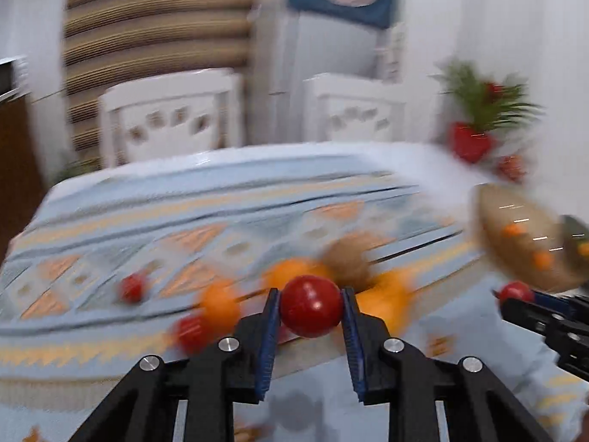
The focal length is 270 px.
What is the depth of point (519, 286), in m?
0.151
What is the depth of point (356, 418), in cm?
16.8
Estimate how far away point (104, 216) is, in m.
0.299
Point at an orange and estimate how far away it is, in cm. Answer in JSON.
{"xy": [220, 305], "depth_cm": 19.7}
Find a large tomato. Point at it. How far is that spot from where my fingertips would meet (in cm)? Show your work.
Where the fingertips would meet: at (309, 300), depth ≈ 13.1 cm
Large tomato: at (310, 299), depth ≈ 10.6 cm
Ahead = object depth - fingertip depth = 10.6 - 13.1 = -2.5 cm
Right of the fingertips ≈ 0.1 cm
Down from the fingertips ≈ -0.7 cm
Distance = √(ahead² + right² + down²) = √((-2.5)² + 0.1² + (-0.7)²) = 2.6 cm
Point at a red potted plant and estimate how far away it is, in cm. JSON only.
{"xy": [491, 106], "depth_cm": 59.0}
